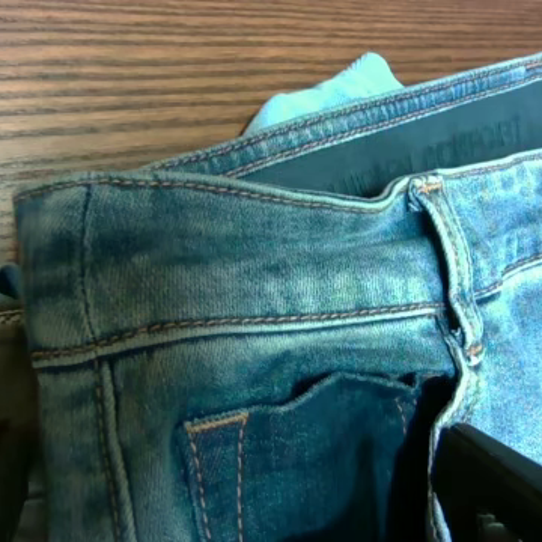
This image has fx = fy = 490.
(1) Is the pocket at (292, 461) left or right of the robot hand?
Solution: right
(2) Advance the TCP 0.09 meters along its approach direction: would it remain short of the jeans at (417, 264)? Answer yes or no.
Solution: no
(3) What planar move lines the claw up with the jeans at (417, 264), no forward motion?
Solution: 0.047 meters to the right, 0.022 meters up
